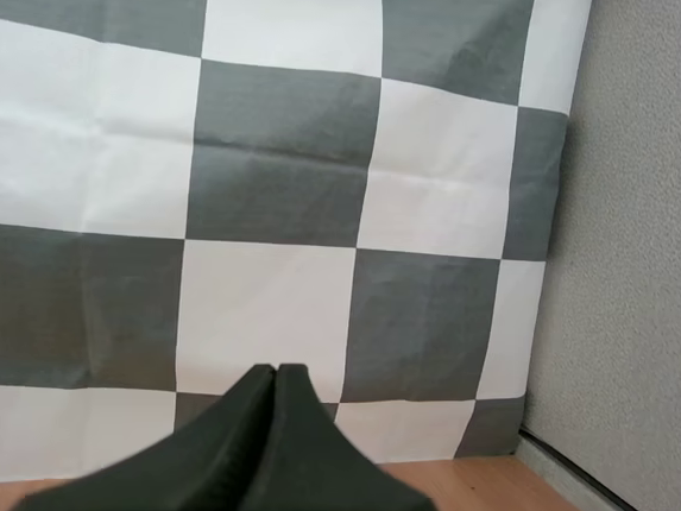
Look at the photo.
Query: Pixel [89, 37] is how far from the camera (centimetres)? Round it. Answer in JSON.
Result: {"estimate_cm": 34}
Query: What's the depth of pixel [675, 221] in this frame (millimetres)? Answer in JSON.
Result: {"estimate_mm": 392}
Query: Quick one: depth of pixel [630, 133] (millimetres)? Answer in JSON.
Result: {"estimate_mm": 430}
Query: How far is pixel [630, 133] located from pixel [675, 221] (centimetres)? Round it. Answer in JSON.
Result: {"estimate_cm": 9}
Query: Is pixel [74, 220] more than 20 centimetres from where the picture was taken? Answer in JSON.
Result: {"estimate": true}
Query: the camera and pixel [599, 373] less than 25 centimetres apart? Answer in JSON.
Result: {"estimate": false}
